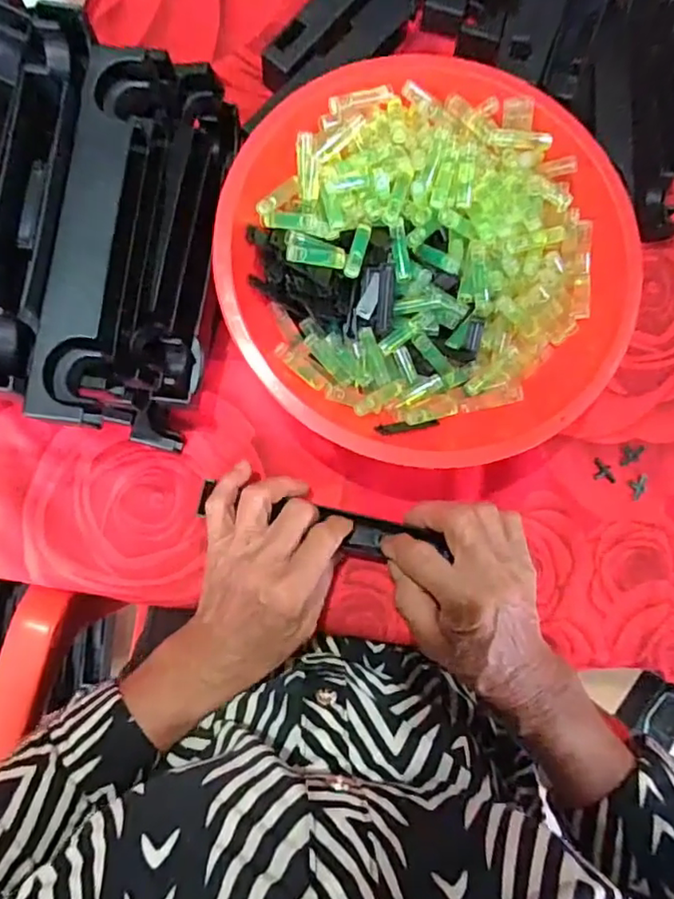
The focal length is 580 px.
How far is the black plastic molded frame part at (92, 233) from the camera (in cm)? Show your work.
Edge pixels: (125, 55), (53, 418)
Real size ≈ 19.1 cm
Size in the image = sqrt((125 - 53)^2 + (418 - 55)^2) = 370 px
Depth = focal length * real size / size in the image = 580 * 19.1 / 370 = 29.9 cm
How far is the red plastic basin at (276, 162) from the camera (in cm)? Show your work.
Edge pixels: (212, 259), (643, 259)
Real size ≈ 27.8 cm
Size in the image = 643 - 212 = 431 px
Depth = focal length * real size / size in the image = 580 * 27.8 / 431 = 37.4 cm
